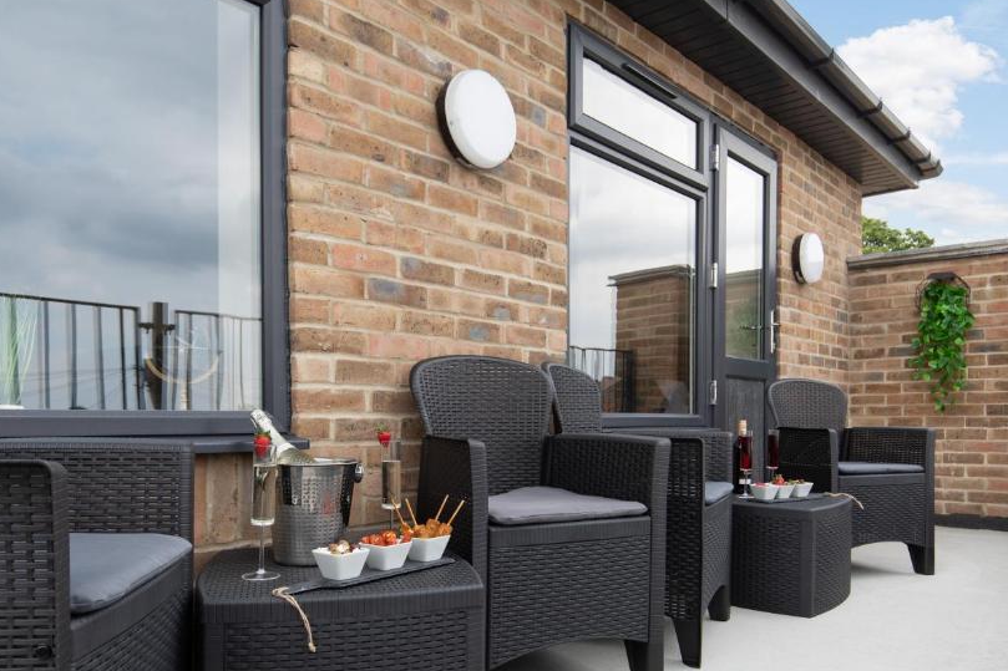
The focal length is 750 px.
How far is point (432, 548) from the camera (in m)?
1.843
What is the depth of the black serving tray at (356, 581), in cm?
164.6
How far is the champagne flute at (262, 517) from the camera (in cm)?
170.6
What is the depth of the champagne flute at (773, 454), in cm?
347.9
